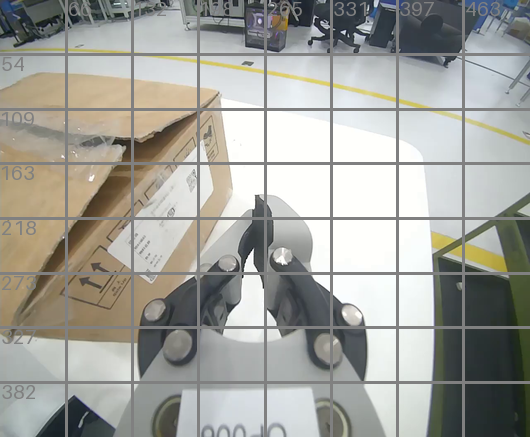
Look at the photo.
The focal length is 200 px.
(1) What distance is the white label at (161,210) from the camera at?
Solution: 0.17 m
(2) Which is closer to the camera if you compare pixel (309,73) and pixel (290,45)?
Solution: pixel (309,73)
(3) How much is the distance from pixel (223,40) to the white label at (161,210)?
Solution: 3.24 m
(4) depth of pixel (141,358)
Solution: 0.06 m
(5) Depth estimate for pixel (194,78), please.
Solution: 1.88 m
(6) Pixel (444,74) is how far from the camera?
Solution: 2.18 m
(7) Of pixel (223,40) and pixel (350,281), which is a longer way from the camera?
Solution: pixel (223,40)
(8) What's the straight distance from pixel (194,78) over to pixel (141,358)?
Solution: 2.34 m
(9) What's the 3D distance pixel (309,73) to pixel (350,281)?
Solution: 2.36 m
